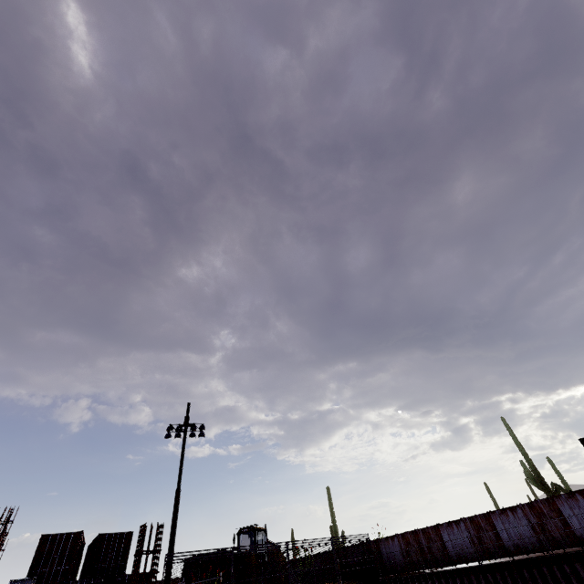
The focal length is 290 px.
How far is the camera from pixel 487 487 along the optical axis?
41438 millimetres

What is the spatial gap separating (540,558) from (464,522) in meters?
5.63

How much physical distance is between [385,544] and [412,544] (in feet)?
8.72

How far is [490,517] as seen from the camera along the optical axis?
19047 millimetres

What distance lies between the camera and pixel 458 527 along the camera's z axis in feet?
66.4

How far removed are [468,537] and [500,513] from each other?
288 cm

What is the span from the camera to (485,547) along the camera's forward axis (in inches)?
738

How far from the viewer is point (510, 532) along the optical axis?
18.0m

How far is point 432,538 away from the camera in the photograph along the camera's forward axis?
2133cm

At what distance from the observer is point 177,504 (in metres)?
17.9

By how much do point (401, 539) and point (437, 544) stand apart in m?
3.13

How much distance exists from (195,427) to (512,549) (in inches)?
859

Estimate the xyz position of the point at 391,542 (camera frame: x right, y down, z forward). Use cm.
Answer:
(805, 2017, 2352)

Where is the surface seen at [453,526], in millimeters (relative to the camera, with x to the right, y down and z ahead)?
(11371, 16432, 20500)

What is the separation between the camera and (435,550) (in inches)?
823

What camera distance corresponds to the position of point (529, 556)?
1753 cm

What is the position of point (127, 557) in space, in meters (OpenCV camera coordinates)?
(-12.54, 20.18, 22.23)
